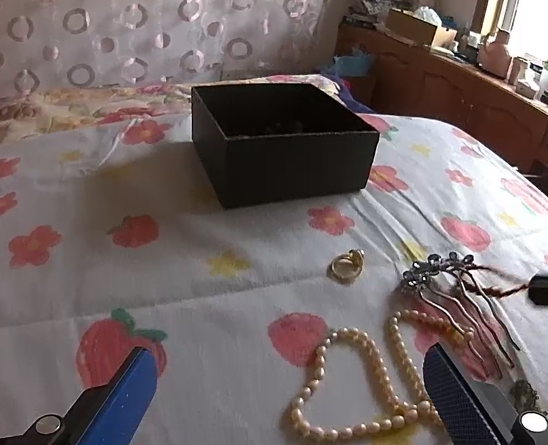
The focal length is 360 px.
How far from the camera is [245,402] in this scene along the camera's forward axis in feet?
0.496

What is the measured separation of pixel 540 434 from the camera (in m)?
0.052

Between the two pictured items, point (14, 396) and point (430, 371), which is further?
point (14, 396)

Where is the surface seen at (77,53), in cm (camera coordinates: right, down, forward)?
(-108.4, -94.9, 162.0)

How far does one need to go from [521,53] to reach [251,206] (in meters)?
1.931

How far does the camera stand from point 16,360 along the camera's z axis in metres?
0.146

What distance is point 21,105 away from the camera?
3.223 ft

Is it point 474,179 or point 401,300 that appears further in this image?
point 474,179

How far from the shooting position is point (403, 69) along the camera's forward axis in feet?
5.569

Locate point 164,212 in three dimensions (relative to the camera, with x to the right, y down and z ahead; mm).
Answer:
(-80, -8, 257)

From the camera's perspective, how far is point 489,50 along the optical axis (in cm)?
139.0

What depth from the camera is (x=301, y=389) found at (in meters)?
0.159

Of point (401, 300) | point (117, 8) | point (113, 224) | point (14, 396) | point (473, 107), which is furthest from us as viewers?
point (117, 8)

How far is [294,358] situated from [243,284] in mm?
57

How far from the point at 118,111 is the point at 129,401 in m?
1.189

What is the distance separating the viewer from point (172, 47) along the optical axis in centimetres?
184.2

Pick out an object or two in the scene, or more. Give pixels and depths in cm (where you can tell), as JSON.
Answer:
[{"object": "gold ring", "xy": [346, 266]}, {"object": "cluttered wooden desk", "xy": [497, 98], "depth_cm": 122.6}, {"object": "pearl necklace", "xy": [351, 391]}, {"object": "open black box", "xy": [286, 142], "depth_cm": 24.9}, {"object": "jewelled hair comb", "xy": [453, 297], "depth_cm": 21.7}]

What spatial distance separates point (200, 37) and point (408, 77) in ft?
3.847
